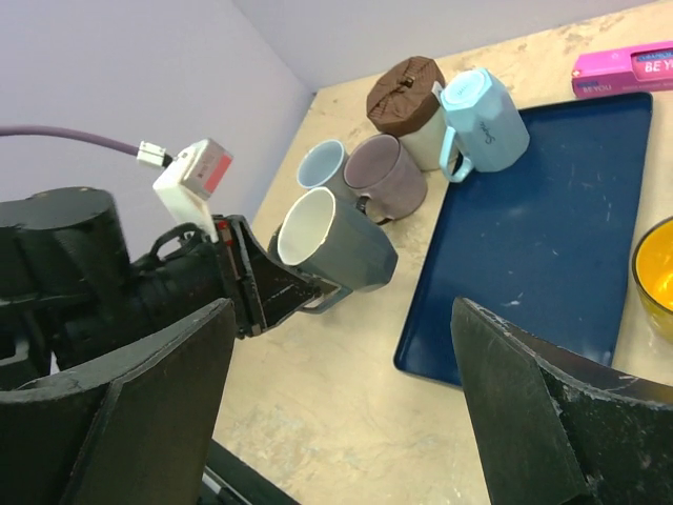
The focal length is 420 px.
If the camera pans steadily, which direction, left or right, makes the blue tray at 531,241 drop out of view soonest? Left.
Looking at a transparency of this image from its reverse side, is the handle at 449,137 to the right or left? Left.
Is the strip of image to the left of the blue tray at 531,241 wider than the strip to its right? Yes.
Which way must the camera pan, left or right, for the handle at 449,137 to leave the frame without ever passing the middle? Left.
